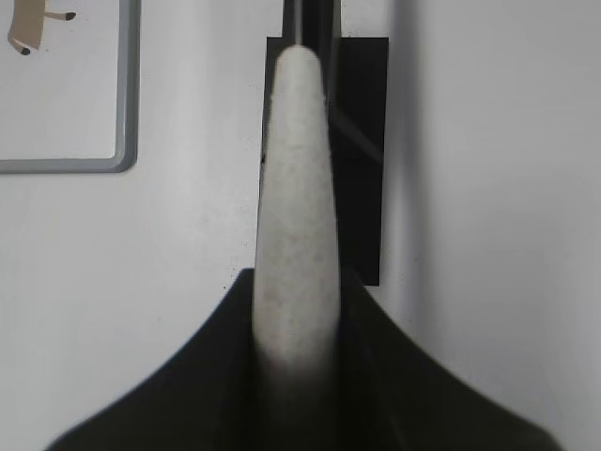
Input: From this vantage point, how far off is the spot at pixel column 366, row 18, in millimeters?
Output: It's about 296 millimeters away.
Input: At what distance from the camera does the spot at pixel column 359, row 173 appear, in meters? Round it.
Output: It's roughly 0.29 meters from the lens.
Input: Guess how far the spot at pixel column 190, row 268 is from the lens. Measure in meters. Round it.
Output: Roughly 0.30 meters from the viewpoint.
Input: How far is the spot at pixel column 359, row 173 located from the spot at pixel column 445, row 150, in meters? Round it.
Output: Roughly 0.06 meters in a straight line.
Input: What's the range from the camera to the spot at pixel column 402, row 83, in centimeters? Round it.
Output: Approximately 29 centimeters.
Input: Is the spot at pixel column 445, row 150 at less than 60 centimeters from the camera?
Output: yes
